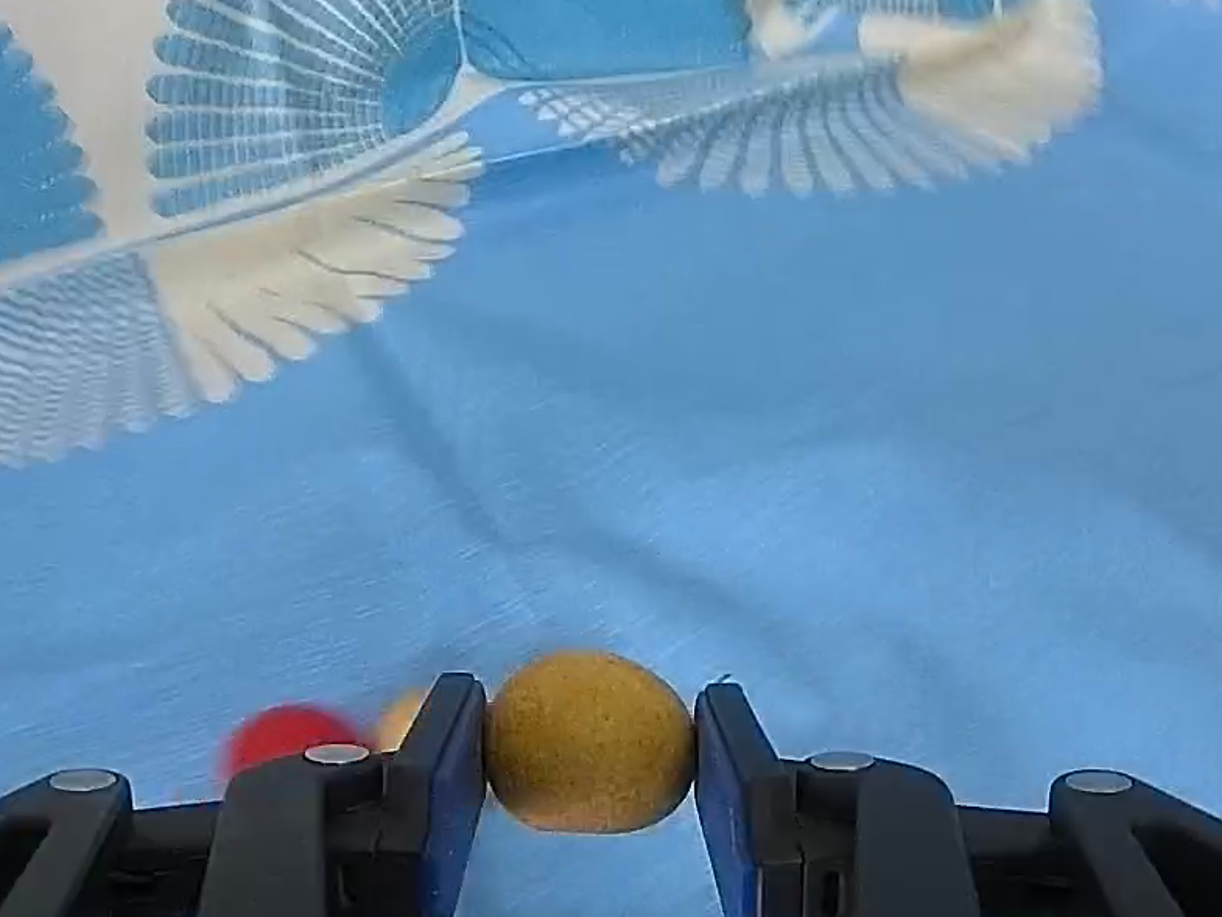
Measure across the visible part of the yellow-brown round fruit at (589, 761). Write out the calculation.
Physical size ~ 2.1 cm
Endpoints: (589, 651), (589, 832)
Size in the image = 832 - 651 = 181 px
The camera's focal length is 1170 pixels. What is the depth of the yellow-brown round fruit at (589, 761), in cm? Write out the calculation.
Depth = focal length * physical size / size in the image = 1170 * 2.1 / 181 = 13.6 cm
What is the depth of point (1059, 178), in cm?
38.8
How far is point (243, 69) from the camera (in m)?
0.436
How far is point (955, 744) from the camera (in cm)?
20.7
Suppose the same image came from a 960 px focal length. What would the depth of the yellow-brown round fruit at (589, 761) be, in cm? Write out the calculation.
Depth = focal length * physical size / size in the image = 960 * 2.1 / 181 = 11.1 cm
